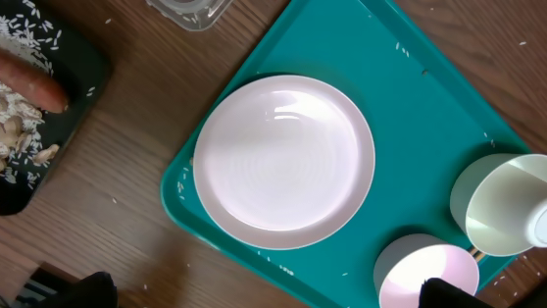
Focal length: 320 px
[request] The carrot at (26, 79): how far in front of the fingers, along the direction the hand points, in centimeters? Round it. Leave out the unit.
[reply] 20
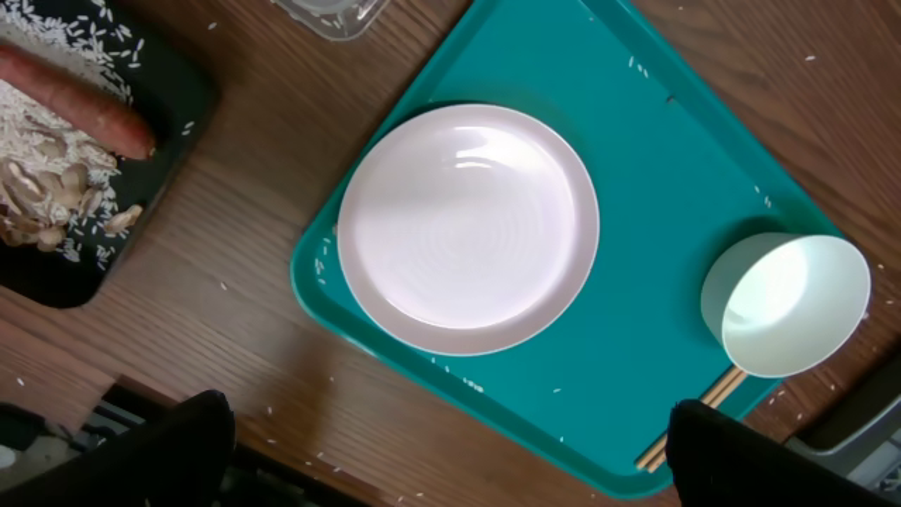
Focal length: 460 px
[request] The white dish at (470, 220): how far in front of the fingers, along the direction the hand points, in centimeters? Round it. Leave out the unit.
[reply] 24
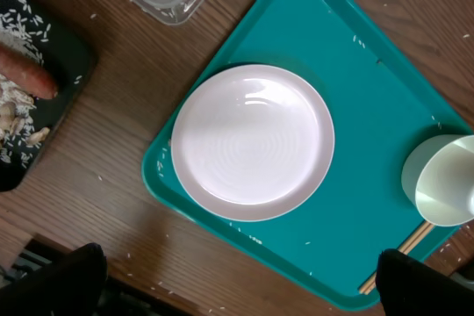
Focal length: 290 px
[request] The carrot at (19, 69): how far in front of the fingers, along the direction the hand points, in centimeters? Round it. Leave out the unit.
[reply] 20
